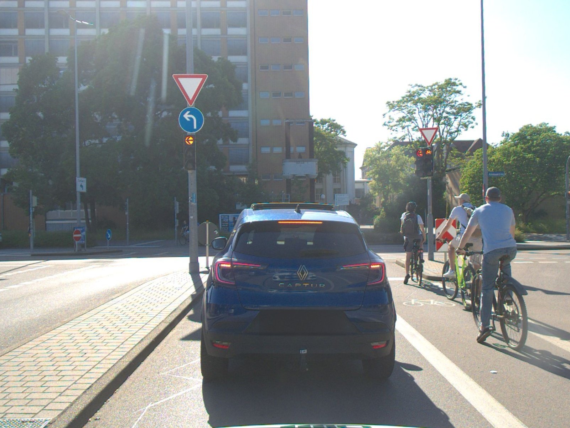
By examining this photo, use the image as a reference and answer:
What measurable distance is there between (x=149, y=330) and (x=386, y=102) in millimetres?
64099

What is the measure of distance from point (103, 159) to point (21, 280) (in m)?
35.7

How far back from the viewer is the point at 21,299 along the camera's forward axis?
11071 mm

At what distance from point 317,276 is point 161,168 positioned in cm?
4895

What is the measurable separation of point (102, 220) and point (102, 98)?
65.2ft

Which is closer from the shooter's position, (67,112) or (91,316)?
(91,316)

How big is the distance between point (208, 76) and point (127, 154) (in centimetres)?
3974

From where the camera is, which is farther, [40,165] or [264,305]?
[40,165]

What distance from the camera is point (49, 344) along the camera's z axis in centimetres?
630

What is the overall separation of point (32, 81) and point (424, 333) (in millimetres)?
50697

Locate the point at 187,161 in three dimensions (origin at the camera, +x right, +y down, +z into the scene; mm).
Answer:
(-8984, -4648, 53173)

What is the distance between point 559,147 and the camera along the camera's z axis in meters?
41.2

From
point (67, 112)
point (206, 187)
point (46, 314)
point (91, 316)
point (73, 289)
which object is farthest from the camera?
point (206, 187)

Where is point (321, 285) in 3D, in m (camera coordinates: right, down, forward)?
(0.31, 0.58, 4.86)

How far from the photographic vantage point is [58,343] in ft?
20.7

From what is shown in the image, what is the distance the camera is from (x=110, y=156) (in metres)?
50.0

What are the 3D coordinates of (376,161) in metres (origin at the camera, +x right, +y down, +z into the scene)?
(12.64, -6.95, 78.95)

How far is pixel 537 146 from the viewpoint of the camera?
42.8 meters

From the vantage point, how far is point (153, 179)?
5123cm

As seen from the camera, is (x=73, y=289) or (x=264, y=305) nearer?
(x=264, y=305)

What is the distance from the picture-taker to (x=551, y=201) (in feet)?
182

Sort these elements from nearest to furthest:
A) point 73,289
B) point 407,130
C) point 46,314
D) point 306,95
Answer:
point 46,314, point 73,289, point 407,130, point 306,95

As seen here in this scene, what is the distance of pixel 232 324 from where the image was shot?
192 inches
